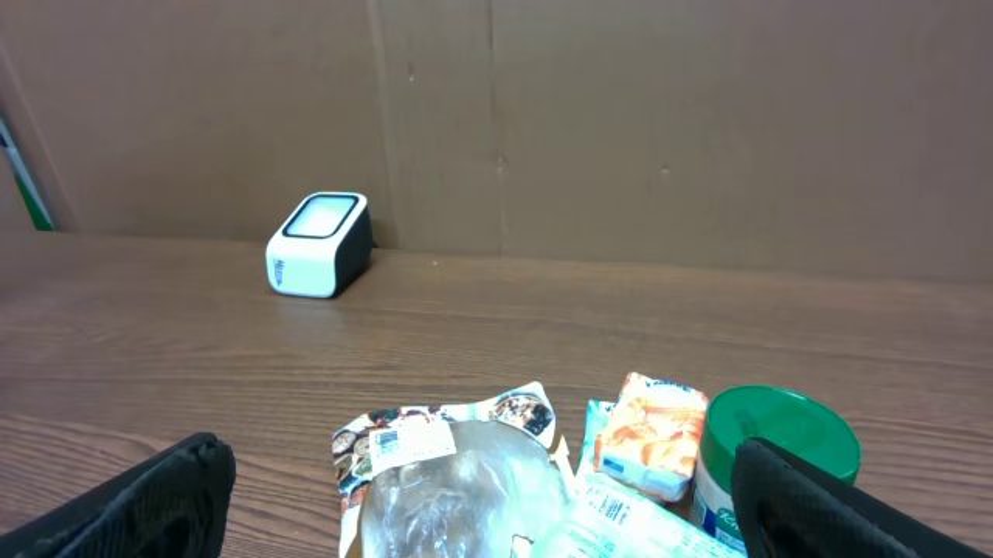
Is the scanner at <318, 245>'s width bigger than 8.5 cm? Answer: yes
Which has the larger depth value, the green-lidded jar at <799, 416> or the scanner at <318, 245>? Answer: the scanner
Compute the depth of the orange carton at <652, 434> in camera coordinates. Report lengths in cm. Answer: 28.6 cm
